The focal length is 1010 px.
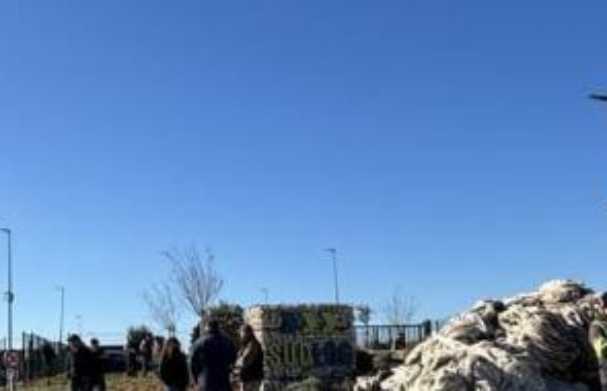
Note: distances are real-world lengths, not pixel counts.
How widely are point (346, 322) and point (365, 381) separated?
2475 millimetres

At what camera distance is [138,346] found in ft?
137

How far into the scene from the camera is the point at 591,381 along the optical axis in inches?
784

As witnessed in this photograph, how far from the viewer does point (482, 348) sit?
62.7 ft

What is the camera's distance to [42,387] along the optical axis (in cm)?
3846

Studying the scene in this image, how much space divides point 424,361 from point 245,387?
518 cm

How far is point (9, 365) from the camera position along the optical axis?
2309cm

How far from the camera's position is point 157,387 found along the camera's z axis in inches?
1148

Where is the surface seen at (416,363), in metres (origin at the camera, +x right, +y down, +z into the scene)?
(2.17, 3.29, 20.27)

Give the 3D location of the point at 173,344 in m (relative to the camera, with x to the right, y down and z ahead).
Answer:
(-2.13, 2.45, 16.43)

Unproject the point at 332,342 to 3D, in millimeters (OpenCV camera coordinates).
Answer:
(614, 3332, 23141)

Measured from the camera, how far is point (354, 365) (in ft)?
76.6

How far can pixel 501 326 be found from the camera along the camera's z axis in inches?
836

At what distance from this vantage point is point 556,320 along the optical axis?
66.5 ft
